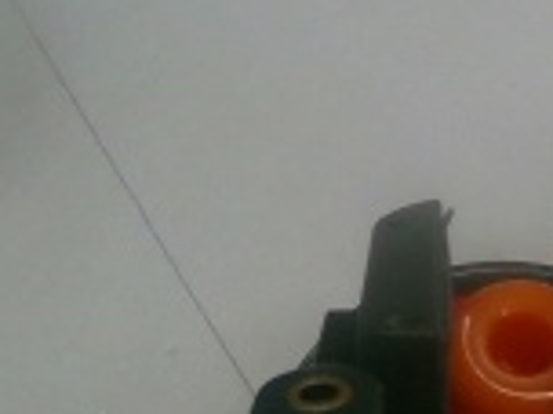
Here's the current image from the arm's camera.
Find the distance between the point at <518, 401> and the camera. Reply in plain English.
83 millimetres.
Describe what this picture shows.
A plain pale grey surface crossed by a thin dark diagonal line, with dark plastic-looking parts and a glossy orange round piece at the lower right.
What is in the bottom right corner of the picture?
A glossy orange rounded part with a hollow centre
